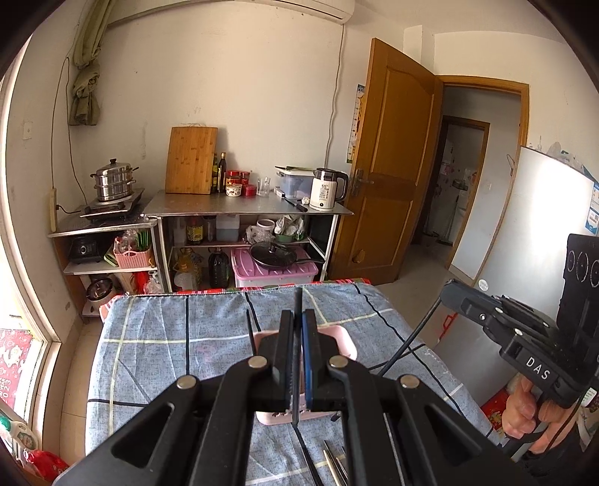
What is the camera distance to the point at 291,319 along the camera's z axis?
0.11 metres

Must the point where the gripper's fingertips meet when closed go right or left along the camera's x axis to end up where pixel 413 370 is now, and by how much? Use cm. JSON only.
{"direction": "right", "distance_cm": 26.2}

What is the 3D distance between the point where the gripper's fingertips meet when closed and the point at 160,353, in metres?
0.41

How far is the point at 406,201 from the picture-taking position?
164.3 cm

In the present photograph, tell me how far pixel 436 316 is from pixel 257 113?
2127mm

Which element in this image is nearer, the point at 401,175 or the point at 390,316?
the point at 390,316

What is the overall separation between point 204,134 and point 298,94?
2.262 feet

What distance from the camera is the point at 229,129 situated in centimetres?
127.6

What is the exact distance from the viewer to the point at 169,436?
41 mm

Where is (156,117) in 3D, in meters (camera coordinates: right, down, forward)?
(-0.879, -0.875, 1.050)

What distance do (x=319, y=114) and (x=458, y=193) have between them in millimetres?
3120

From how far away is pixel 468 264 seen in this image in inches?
89.88

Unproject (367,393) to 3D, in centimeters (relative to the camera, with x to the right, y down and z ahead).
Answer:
(2.2, 4.3, 6.1)

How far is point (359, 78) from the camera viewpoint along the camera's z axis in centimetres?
134.0

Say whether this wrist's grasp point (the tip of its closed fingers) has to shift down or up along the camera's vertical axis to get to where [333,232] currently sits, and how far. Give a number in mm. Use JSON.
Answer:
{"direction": "up", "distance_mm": 187}

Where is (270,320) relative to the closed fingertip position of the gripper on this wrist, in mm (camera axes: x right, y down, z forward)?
(-59, 113, 393)

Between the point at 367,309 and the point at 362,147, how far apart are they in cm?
109.0

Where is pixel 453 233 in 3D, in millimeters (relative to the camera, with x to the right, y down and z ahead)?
(2750, -421, 3341)

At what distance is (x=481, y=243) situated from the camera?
6.833 ft

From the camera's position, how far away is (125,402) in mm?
258

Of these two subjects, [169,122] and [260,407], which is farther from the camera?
[169,122]

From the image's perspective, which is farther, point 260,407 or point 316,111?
point 316,111

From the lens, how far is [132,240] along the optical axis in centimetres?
100.2

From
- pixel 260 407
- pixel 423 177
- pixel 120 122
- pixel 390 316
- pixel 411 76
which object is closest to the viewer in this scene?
pixel 260 407

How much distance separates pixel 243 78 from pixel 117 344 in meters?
1.54

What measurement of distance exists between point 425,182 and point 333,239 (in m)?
1.00

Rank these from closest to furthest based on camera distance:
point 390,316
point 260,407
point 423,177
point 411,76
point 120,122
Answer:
point 260,407, point 390,316, point 120,122, point 411,76, point 423,177
